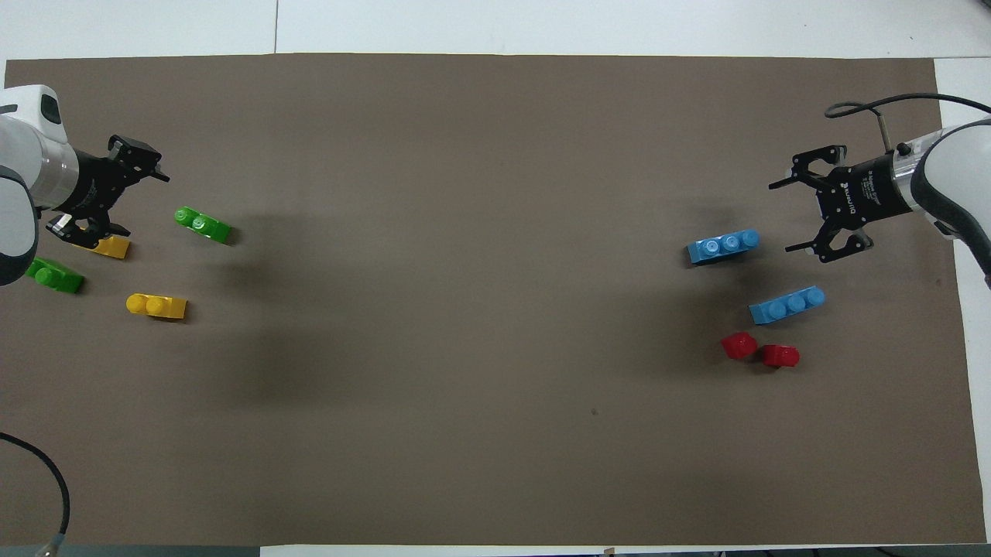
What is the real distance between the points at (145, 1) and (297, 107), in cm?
34.0
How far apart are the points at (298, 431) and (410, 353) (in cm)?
21.1
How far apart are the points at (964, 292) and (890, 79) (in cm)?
37.1
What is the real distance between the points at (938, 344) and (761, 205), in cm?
35.2
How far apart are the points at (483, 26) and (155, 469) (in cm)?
88.9
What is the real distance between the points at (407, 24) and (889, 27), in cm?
83.1
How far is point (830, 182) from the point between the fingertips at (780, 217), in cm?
9.0
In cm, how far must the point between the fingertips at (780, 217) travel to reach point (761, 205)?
11.6
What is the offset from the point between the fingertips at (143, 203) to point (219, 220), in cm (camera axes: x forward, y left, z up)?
10.6, -5.0, -1.1
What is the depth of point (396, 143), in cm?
88.5
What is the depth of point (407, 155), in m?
0.883
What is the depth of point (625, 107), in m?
0.889
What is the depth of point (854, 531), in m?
0.812
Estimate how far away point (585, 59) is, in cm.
89.4
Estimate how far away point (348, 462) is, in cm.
82.4
